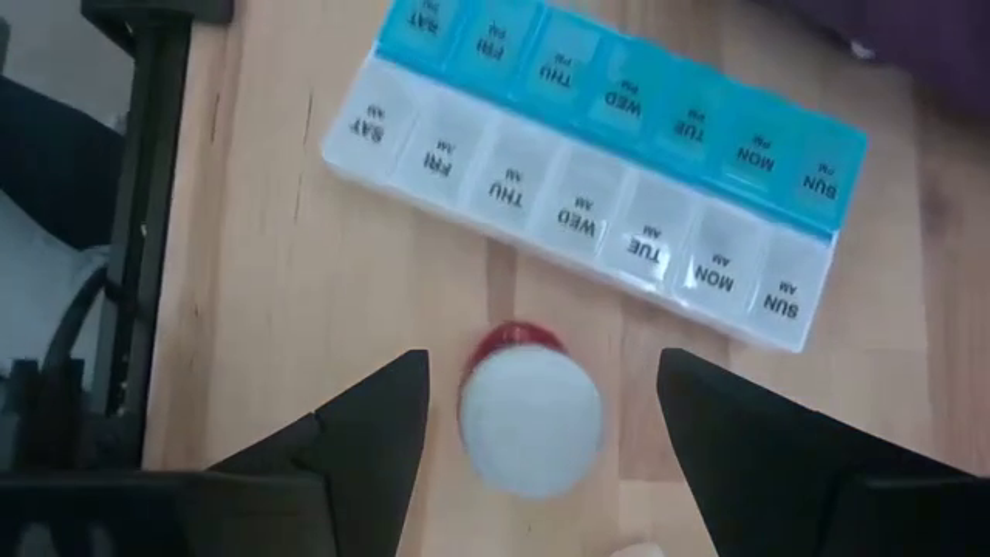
- the organizer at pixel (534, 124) offset from fingertips along pointing direction: 9.4 cm
- Vertical end effector aim correction toward the organizer (wrist cam): Up
